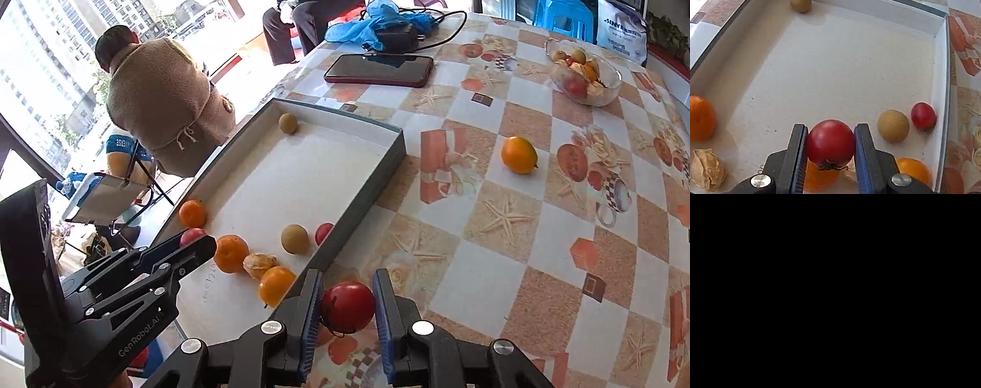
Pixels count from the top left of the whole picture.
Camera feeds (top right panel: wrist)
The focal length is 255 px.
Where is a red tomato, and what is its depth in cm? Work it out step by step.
Pixel: (830, 143)
Edges: (830, 166), (831, 119)
Size in the image = sqrt((831 - 830)^2 + (166 - 119)^2) = 47 px
Physical size ≈ 2.2 cm
Distance = focal length * physical size / size in the image = 255 * 2.2 / 47 = 11.9 cm
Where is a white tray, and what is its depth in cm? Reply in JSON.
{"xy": [943, 75], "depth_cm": 21.3}
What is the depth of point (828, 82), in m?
0.231
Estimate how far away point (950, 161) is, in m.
0.192
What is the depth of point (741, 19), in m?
0.245
